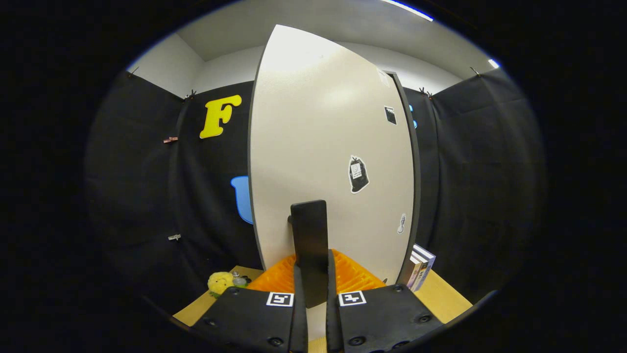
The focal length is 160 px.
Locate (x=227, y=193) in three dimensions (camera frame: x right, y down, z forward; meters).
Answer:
(-0.453, 0.061, 0.720)

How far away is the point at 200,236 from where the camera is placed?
66.4 centimetres

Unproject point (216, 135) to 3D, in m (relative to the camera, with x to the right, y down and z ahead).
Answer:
(-0.547, -0.298, 0.715)

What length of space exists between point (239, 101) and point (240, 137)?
10.59 inches

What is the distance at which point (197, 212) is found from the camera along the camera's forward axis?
669mm

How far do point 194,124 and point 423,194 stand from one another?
1.47m

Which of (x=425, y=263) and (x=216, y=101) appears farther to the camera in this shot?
(x=216, y=101)

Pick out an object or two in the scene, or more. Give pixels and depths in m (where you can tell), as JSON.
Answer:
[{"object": "black vertical handle", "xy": [308, 230]}, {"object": "white shoe cabinet door", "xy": [323, 147]}, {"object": "wooden tabletop", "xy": [443, 294]}, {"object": "yellow plush toy", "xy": [220, 282], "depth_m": 0.466}]

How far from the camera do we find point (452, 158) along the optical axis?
2.415 feet

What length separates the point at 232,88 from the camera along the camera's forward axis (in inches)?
28.82

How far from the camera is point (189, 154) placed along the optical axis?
66.6cm

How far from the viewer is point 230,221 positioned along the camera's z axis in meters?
0.72

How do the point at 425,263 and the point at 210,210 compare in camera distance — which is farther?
the point at 210,210

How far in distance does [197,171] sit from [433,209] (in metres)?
1.41

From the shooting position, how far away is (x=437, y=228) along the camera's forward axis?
805 mm

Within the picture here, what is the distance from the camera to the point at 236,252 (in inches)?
28.22

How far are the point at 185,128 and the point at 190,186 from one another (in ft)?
1.35

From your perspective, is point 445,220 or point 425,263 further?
point 445,220
